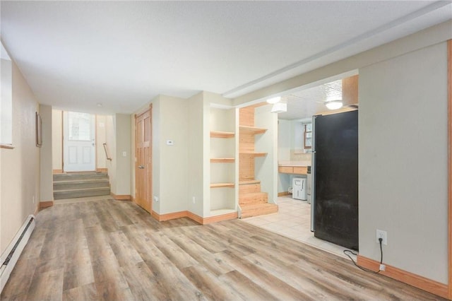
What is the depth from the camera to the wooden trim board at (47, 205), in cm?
495.5
